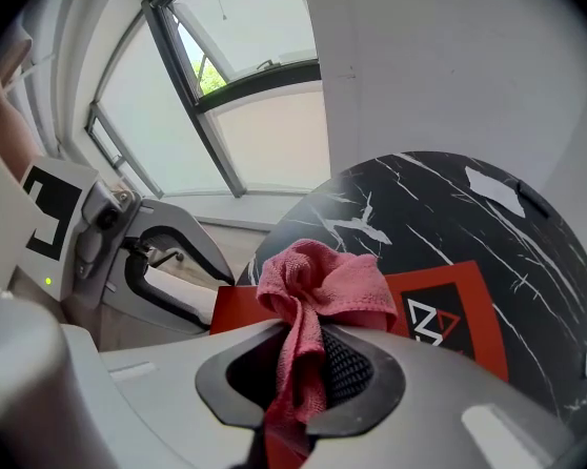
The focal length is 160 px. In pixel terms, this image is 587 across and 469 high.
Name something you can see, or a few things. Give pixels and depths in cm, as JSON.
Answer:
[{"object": "pink cloth", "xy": [317, 282], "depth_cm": 10.7}]

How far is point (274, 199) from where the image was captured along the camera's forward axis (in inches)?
51.63

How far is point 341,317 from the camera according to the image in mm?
87

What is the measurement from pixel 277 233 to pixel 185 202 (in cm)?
204.4

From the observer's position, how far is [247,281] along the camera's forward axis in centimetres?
18.5

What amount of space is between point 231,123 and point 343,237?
1.160 metres

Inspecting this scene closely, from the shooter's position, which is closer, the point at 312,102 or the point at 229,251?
the point at 312,102

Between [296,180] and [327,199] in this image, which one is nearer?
[327,199]

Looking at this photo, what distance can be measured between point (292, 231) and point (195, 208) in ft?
5.772

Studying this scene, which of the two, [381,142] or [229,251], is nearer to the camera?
[381,142]

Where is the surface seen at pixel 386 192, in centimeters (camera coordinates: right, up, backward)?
(14.3, 6.6, -22.0)

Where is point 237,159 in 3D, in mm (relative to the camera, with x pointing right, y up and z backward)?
(-454, 605, -1187)

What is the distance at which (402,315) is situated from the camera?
9.5cm

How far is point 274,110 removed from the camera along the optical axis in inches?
31.04

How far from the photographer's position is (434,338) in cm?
7.7

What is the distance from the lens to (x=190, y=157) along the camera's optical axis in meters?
1.279

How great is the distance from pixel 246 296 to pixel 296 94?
0.951 m

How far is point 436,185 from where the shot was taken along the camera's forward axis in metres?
0.205
